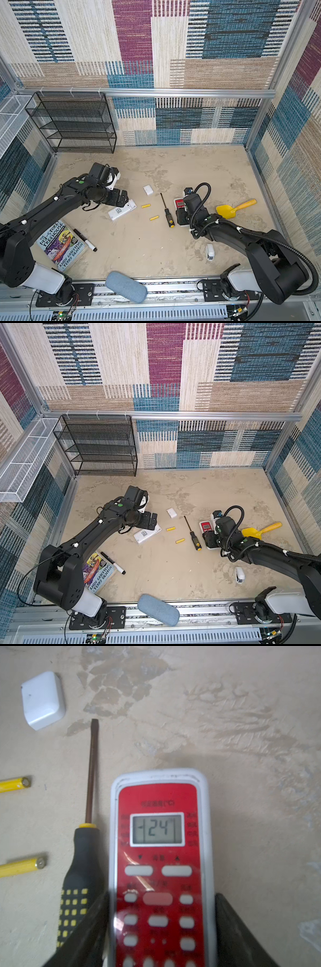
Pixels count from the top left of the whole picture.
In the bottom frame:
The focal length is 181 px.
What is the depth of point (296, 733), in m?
0.137
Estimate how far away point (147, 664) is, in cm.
17.9
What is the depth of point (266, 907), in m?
0.118
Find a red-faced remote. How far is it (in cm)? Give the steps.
Position in the image: (158, 840)
Endpoints: (109, 867), (212, 867)
Span in pixels = 212 - 109 = 103 px
True span ≈ 4.9 cm
Distance = focal length × true span / span in pixels = 181 × 4.9 / 103 = 8.6 cm
